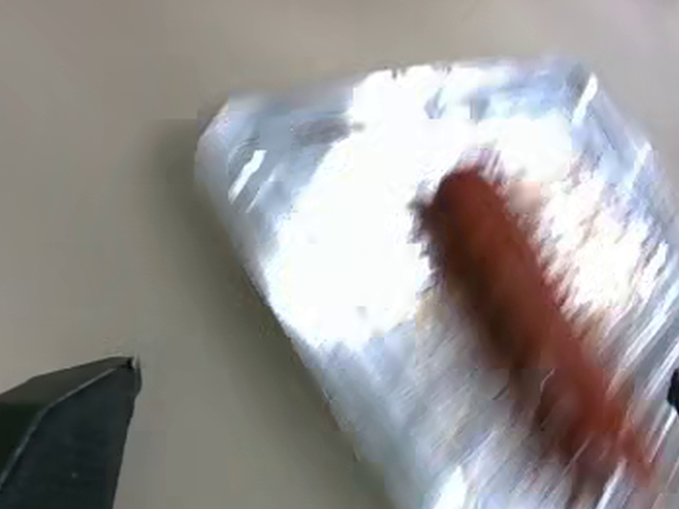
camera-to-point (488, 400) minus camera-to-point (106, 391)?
3.2 inches
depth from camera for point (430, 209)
7.6 inches
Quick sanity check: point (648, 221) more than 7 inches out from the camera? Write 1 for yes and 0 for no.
1
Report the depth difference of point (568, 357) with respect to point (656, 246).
-3.1 inches
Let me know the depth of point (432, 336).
6.7 inches
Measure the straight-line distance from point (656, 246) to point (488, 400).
4.9 inches
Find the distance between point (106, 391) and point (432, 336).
3.7 inches
